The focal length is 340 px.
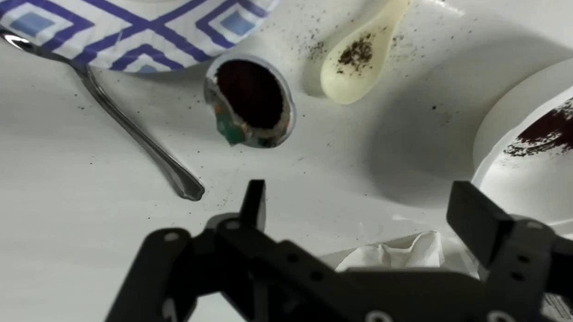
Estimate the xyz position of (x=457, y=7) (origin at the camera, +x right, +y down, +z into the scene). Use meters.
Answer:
(0.095, -0.085, 0.188)

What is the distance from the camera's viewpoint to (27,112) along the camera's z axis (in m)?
0.215

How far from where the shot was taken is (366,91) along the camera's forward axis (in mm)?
211

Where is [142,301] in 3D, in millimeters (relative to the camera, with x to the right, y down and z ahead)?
(-35, 34, 83)

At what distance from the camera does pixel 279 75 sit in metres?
0.165

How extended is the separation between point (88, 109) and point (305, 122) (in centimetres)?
13.8

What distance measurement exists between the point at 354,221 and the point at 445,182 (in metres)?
0.085

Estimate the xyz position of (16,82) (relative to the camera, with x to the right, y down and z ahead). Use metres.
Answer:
(-0.157, -0.046, 0.201)

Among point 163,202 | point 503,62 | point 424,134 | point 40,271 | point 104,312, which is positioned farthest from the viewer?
point 104,312

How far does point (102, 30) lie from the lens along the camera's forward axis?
157mm

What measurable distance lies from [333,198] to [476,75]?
139 millimetres

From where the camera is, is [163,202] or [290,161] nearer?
[290,161]

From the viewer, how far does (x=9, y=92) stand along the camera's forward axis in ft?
0.674

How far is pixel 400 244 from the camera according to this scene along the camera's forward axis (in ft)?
1.101

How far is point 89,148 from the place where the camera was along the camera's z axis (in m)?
0.237

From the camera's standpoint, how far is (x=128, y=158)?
0.245m

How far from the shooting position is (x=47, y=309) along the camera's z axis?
0.380 metres

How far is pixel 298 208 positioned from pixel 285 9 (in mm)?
166

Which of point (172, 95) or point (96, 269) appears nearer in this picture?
point (172, 95)

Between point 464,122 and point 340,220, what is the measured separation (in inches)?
5.16

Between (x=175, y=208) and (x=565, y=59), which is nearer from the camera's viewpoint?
(x=565, y=59)

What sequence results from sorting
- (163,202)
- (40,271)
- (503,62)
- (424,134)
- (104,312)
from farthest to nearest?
(104,312), (40,271), (163,202), (424,134), (503,62)

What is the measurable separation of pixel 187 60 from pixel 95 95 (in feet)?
0.275
